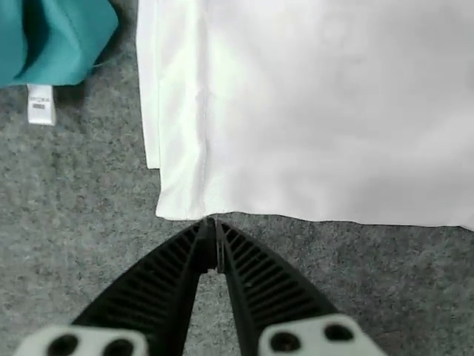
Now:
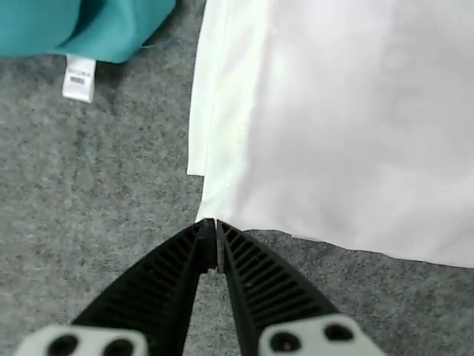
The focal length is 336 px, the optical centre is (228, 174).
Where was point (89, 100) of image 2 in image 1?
[52, 123]
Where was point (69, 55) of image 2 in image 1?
[28, 84]
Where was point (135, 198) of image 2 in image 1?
[117, 209]
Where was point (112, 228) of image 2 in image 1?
[101, 240]
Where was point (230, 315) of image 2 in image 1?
[231, 311]
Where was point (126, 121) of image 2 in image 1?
[95, 137]
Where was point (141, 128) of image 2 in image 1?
[111, 142]
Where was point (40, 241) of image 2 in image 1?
[37, 261]
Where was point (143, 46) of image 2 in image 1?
[94, 65]
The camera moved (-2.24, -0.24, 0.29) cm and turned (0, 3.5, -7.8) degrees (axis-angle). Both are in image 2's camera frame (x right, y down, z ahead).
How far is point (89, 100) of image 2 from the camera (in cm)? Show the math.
Match in image 1: (52, 123)
Lens distortion: small
With the camera's turn undone = (52, 123) rotated by (0, -3.5, 7.8) degrees = (34, 96)
Shift in x = 34 - 89 = -55 px
Pixels from centre = 34 - 228 = -194 px
Depth = (focal length * move right - pixels from centre * move ahead) / shift = (336 * (-2.24) - (-194) * 0.29) / (-55) = (-752.64 - (-56.26)) / (-55) = -696.38 / (-55) = 12.7 cm
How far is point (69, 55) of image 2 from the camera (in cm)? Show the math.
Match in image 1: (28, 84)
Lens distortion: small
With the camera's turn undone = (28, 84) rotated by (0, -3.5, 7.8) degrees = (14, 52)
Shift in x = 14 - 69 = -55 px
Pixels from centre = 14 - 228 = -214 px
Depth = (focal length * move right - pixels from centre * move ahead) / shift = (336 * (-2.24) - (-214) * 0.29) / (-55) = (-752.64 - (-62.06)) / (-55) = -690.58 / (-55) = 12.6 cm
